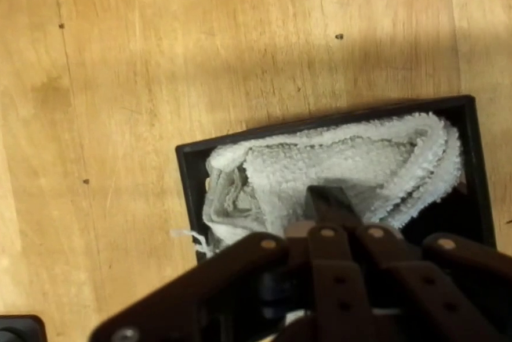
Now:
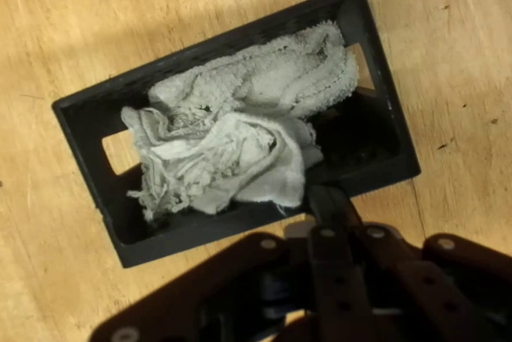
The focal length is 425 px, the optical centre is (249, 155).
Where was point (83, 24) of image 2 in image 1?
[187, 54]
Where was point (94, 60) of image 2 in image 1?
[191, 88]
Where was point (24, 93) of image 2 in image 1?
[125, 106]
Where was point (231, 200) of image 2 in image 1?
hidden
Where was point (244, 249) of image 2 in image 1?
on the gripper
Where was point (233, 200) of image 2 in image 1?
hidden
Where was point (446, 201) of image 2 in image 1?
hidden
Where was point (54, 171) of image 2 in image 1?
[136, 179]
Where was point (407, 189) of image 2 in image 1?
hidden
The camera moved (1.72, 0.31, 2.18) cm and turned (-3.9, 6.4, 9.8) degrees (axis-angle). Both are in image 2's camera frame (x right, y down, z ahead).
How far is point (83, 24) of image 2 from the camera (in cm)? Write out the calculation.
In image 1: (187, 54)
Lens distortion: small
With the camera's turn undone = (187, 54) rotated by (3.9, -6.4, -9.8) degrees = (116, 37)
Parallax in x = 116 - 83 = 33 px
Pixels from centre = 116 - 249 = -133 px
Depth = (focal length * move right - pixels from centre * move ahead) / parallax = (425 * 1.72 - (-133) * 2.18) / 33 = (731 - (-289.94)) / 33 = 1020.94 / 33 = 30.9 cm
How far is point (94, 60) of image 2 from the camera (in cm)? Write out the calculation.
In image 1: (191, 88)
Lens distortion: small
With the camera's turn undone = (191, 88) rotated by (3.9, -6.4, -9.8) degrees = (127, 72)
Parallax in x = 127 - 94 = 33 px
Pixels from centre = 127 - 249 = -122 px
Depth = (focal length * move right - pixels from centre * move ahead) / parallax = (425 * 1.72 - (-122) * 2.18) / 33 = (731 - (-265.96)) / 33 = 996.96 / 33 = 30.2 cm
